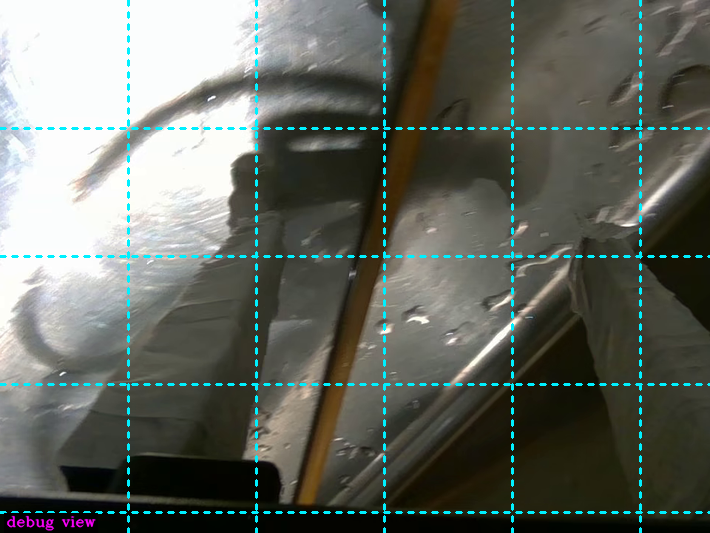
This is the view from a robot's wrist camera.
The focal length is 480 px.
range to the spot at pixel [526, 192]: 5.8 inches.
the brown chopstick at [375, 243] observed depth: 5.9 inches.
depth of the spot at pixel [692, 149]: 5.8 inches.
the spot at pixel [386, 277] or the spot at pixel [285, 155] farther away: The spot at pixel [386, 277].
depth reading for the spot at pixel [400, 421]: 7.2 inches.
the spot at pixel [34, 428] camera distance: 6.4 inches.
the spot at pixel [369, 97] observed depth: 5.0 inches.
